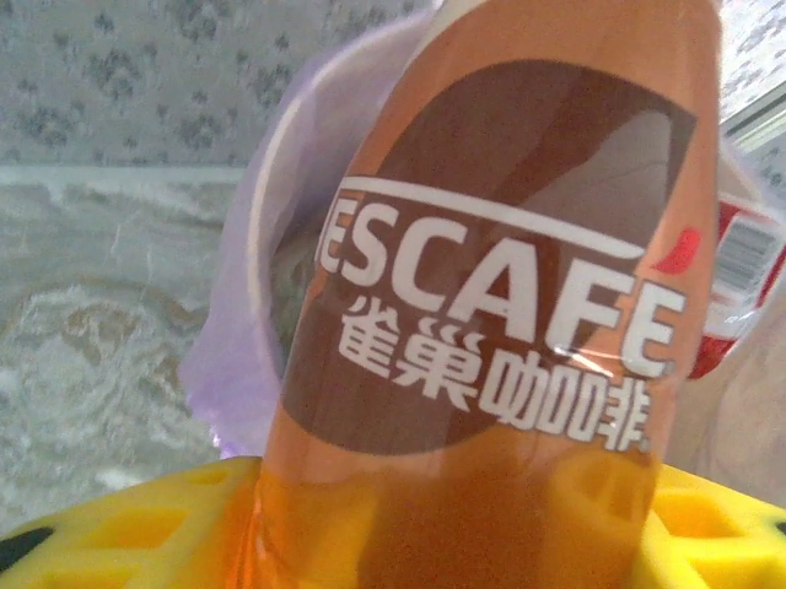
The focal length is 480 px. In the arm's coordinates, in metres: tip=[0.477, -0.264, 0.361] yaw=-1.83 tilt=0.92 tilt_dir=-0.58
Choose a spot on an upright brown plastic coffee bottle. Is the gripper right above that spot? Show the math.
Upright brown plastic coffee bottle: at (491, 308)
Going straight down, the gripper lands at: (405, 476)
Error right in the picture ≈ -0.006 m (as if seen from straight overhead; perspective puts the point's pixel right of the landing spot)
Error up in the picture ≈ 0.018 m
Picture right, in the arm's axes = (cos(yaw), sin(yaw)) = (cos(-1.83), sin(-1.83)) = (-0.256, -0.967)
Picture up, in the arm's axes = (-sin(yaw), cos(yaw)) = (0.967, -0.256)
Move = error right * picture right + error up * picture up = -0.006 * (-0.256, -0.967) + 0.018 * (0.967, -0.256) = (0.019, 0.001) m
Target = tip + move = (0.477, -0.264) + (0.019, 0.001) = (0.496, -0.263) m
Length of the move = sqrt(0.019^2 + 0.001^2) = 0.019 m
Lined up (within 0.02 m)? 0.019 < 0.02, so yes
